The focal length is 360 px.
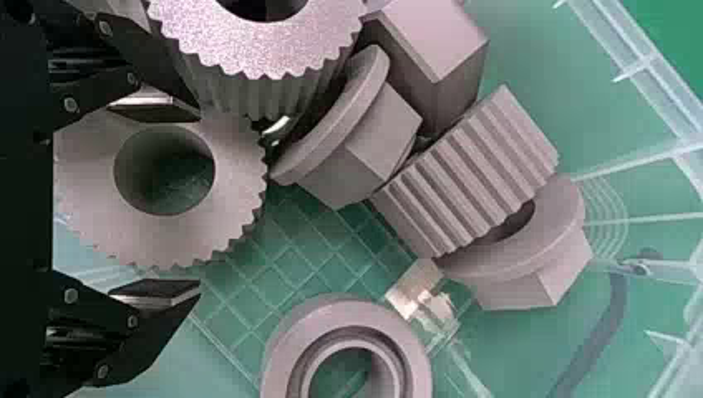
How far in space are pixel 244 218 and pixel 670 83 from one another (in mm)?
245

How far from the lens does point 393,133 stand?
7.29 inches

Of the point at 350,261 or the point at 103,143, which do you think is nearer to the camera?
the point at 103,143

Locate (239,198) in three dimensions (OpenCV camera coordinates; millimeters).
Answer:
(-62, -2, 196)

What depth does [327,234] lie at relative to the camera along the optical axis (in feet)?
0.85

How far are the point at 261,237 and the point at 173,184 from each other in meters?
0.07

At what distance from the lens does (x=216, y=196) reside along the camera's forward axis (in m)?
0.19

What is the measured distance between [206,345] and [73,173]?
5.12 inches

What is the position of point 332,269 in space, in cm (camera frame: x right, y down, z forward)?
(-1.5, 4.8, 25.8)

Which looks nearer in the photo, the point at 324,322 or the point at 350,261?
the point at 324,322

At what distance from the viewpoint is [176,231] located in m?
0.19

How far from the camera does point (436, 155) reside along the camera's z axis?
0.18m

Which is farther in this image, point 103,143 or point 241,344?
point 241,344

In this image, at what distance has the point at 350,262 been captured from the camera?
0.26 meters

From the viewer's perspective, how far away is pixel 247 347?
0.24 meters

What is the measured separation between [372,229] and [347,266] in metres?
0.03

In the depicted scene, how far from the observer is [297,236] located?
10.10 inches

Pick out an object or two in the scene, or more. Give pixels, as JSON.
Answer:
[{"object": "toothed gray ring", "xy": [236, 228]}, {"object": "smooth gray ring", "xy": [277, 352]}]
